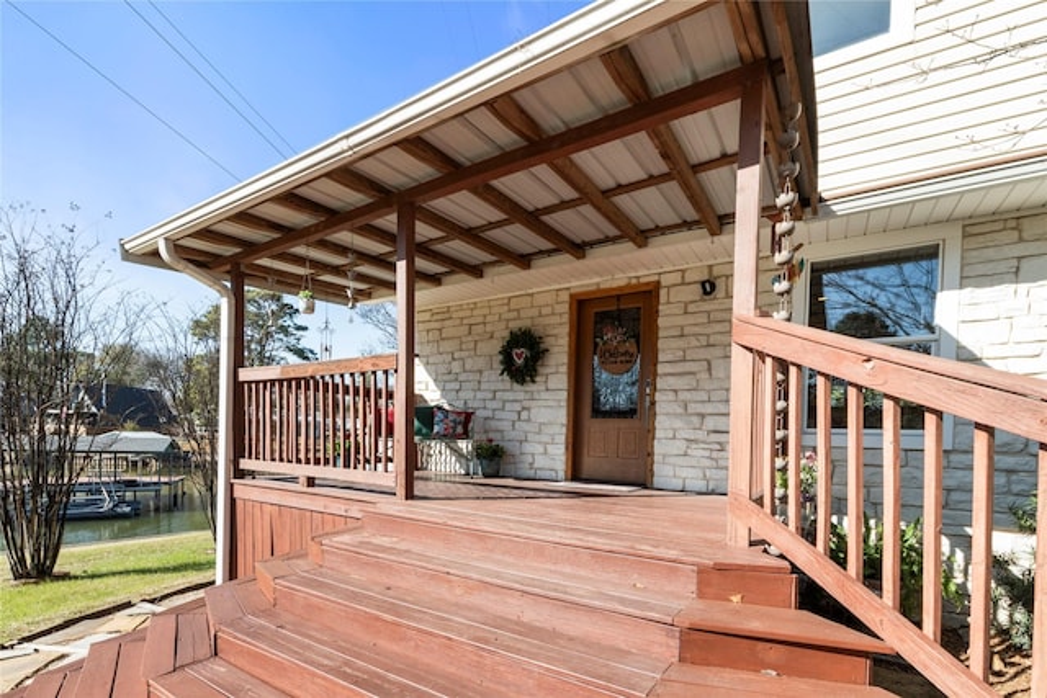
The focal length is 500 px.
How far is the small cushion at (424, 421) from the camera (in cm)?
527.0
